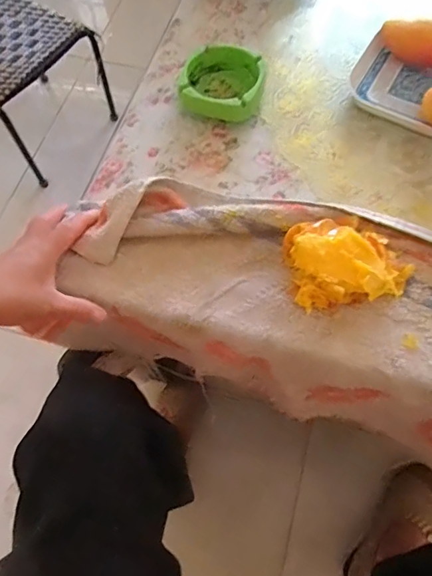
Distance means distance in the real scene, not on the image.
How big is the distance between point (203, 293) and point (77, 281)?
0.13 m

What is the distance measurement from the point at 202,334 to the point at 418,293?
8.14 inches

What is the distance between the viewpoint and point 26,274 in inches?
16.33

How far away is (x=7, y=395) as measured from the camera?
2.629 ft

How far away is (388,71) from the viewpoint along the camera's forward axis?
1.834 ft

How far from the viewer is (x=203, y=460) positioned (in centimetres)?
95.2

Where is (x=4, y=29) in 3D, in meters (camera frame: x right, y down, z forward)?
(-0.464, -0.566, 1.005)

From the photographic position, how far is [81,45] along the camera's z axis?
1374mm

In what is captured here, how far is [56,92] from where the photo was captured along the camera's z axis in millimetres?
1343

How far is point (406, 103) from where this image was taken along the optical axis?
0.53 meters

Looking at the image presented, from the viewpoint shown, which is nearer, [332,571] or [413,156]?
[413,156]

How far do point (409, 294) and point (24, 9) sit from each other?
3.443 feet

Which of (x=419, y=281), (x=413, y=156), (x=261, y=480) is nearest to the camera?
(x=419, y=281)

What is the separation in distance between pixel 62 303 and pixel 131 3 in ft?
4.92

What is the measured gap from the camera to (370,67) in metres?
0.56

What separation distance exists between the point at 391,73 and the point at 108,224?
1.281 ft

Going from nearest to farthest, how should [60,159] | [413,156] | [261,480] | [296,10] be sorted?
[413,156] < [296,10] < [261,480] < [60,159]

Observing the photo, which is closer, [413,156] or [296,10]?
[413,156]

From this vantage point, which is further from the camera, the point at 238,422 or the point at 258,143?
the point at 238,422

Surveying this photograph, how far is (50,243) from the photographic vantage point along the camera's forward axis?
0.43 meters

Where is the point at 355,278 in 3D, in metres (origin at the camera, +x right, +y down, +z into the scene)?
(0.126, -0.009, 0.413)

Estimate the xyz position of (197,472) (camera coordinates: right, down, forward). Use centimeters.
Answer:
(-3.9, 38.2, 95.0)

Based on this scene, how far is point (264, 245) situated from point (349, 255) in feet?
0.28
